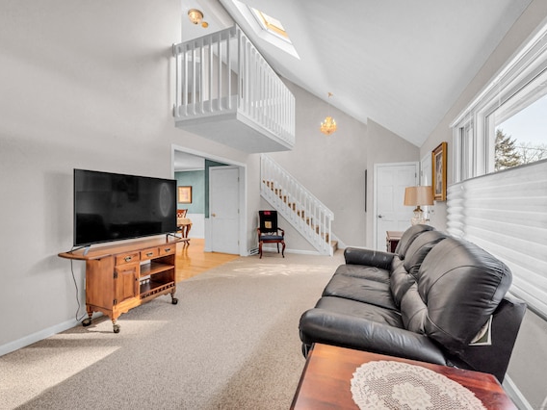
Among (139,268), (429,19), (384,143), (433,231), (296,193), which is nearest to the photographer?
(429,19)

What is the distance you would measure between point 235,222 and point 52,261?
362 centimetres

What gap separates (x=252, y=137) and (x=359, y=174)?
11.2 feet

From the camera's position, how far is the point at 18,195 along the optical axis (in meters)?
2.18

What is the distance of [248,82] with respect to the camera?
3.58 meters

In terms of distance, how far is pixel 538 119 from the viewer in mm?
1496

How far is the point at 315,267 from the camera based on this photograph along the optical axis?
4798 mm

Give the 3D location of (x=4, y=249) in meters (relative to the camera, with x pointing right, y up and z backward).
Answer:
(-2.16, -0.36, -2.11)

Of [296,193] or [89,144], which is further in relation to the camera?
[296,193]

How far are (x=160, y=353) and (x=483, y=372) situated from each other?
2.10 m

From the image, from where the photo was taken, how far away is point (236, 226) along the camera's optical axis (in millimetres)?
5832

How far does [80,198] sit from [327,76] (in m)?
4.00

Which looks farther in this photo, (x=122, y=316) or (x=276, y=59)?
(x=276, y=59)

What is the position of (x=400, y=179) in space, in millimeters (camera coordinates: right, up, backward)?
(2570, 518, -5285)

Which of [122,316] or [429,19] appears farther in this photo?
[122,316]

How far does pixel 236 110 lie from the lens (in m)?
3.22

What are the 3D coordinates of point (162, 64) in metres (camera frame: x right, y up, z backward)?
(-1.49, 1.89, -3.51)

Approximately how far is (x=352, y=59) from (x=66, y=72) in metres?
3.00

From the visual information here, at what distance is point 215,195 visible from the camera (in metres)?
6.03

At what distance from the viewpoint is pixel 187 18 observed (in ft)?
16.0

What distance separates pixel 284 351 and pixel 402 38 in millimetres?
2760

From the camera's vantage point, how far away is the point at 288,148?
494cm

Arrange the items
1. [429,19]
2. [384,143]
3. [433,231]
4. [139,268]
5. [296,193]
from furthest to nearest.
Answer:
1. [296,193]
2. [384,143]
3. [139,268]
4. [433,231]
5. [429,19]
